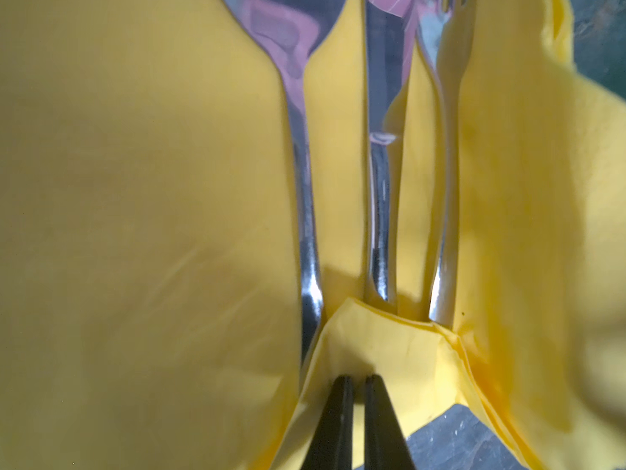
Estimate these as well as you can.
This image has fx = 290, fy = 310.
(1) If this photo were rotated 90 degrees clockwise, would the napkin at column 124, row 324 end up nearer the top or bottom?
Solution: Top
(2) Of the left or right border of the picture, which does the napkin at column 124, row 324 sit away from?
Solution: Right
